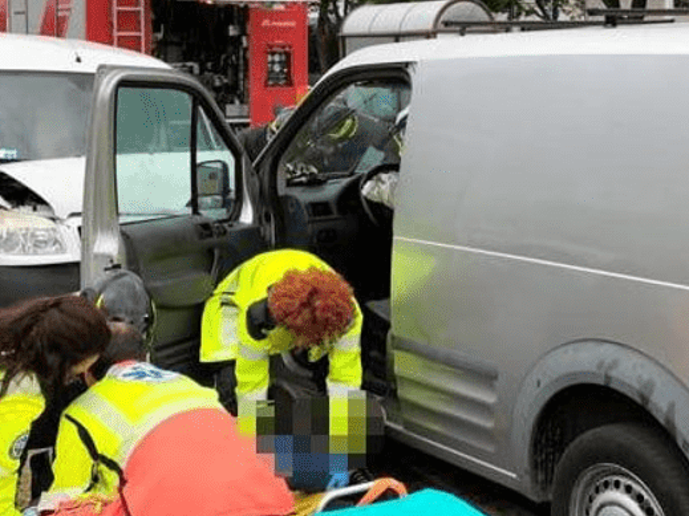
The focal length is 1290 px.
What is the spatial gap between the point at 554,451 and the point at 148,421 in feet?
5.34

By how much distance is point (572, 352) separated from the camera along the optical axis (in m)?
3.91

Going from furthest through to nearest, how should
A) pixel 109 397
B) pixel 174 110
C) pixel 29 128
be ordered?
pixel 29 128 > pixel 174 110 > pixel 109 397

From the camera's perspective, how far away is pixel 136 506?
9.66 feet

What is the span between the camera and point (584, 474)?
13.0ft

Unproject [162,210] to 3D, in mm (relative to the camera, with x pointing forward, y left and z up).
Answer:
(5257, 742, 195)

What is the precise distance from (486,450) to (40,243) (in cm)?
316

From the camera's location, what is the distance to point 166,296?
497 cm

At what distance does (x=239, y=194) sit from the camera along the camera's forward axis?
18.1 feet

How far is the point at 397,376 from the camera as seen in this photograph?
4.77 meters

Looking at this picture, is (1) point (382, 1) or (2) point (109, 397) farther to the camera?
(1) point (382, 1)

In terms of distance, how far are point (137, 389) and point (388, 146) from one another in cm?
302

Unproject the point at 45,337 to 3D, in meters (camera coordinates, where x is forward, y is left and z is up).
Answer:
(3.10, 0.72, -0.19)

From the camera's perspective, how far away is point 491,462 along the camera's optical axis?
438cm

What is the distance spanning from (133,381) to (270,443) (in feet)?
3.82

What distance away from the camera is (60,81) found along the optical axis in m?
8.04

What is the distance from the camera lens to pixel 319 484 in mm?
4355

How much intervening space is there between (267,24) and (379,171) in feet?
32.4

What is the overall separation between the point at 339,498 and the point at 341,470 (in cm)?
47

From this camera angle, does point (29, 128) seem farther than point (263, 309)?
Yes

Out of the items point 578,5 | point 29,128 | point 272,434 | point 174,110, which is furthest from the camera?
point 578,5

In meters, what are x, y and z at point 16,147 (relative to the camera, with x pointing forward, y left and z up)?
(7.54, 1.92, 0.64)

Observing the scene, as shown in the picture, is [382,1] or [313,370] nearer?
[313,370]
